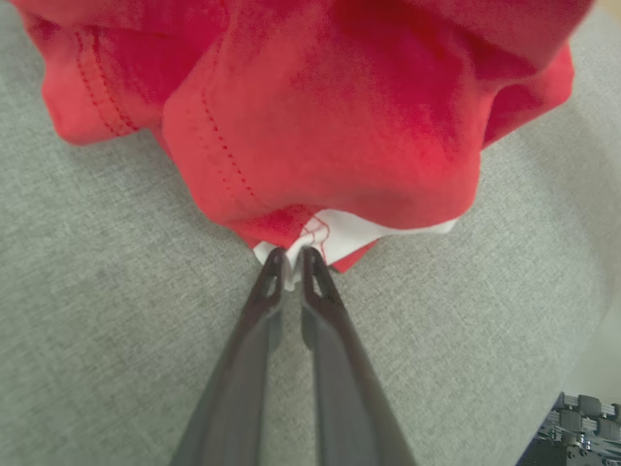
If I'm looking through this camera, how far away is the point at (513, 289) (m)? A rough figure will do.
0.14 meters
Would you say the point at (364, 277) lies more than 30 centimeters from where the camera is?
no
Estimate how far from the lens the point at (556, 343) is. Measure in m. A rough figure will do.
0.15 meters
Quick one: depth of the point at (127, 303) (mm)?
85 millimeters
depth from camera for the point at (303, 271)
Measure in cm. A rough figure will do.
9 centimeters
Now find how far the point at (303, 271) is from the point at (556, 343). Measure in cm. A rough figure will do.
13 centimeters
